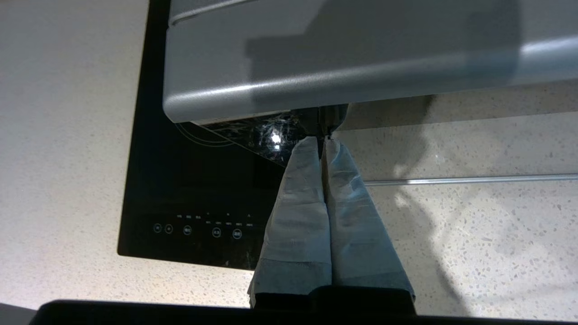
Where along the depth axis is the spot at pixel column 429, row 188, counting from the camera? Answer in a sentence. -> The depth of the spot at pixel column 429, row 188 is 32.1 cm.
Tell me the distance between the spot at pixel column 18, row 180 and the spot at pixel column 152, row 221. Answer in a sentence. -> The straight-line distance between the spot at pixel column 18, row 180 and the spot at pixel column 152, row 221 is 33.7 cm.
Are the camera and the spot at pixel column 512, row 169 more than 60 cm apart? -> nope
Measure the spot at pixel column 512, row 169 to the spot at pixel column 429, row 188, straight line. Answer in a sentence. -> Taking depth into account, the spot at pixel column 512, row 169 and the spot at pixel column 429, row 188 are 8.3 cm apart.
